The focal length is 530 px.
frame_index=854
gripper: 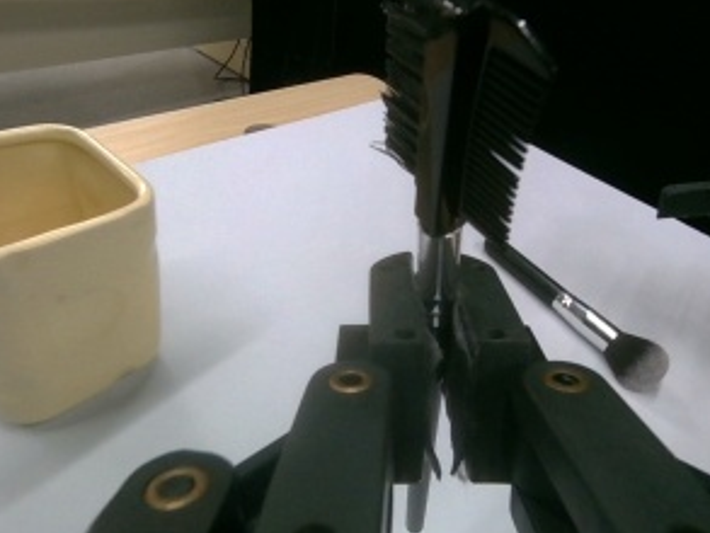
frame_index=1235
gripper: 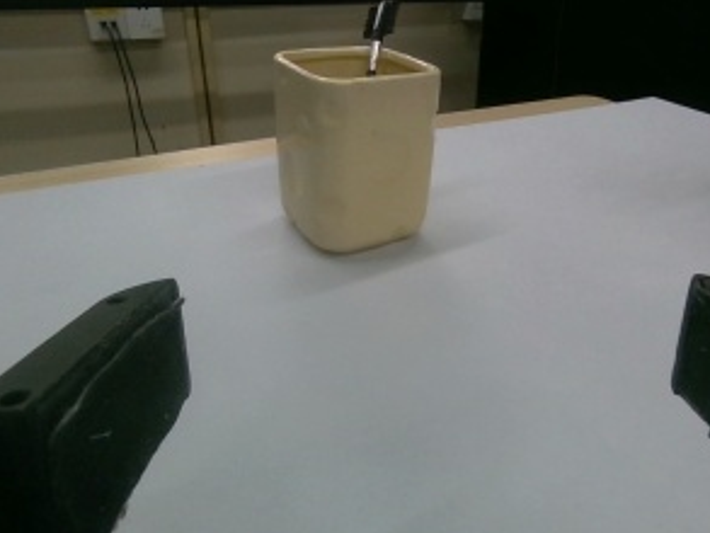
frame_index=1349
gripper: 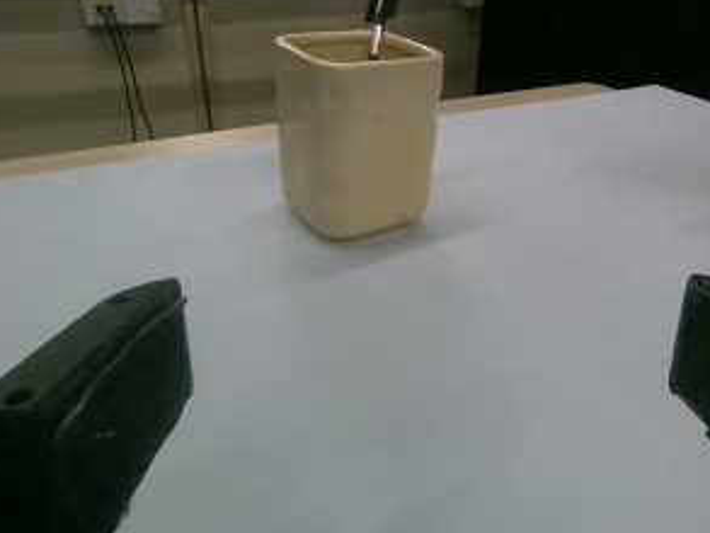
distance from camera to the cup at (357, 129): 285 mm
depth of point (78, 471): 63 mm
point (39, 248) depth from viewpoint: 318 mm
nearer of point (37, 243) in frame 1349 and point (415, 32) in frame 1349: Point (37, 243) in frame 1349
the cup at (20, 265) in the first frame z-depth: 193 mm
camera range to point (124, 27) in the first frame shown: 1512 mm
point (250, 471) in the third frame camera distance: 197 mm
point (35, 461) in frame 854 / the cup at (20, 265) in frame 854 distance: 105 mm
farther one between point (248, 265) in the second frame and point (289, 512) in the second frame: Point (248, 265) in the second frame
